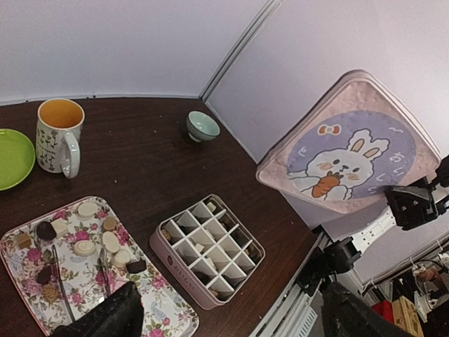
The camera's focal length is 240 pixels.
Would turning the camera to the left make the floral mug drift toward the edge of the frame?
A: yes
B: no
B
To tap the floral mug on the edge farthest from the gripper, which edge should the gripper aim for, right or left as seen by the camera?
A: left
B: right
A
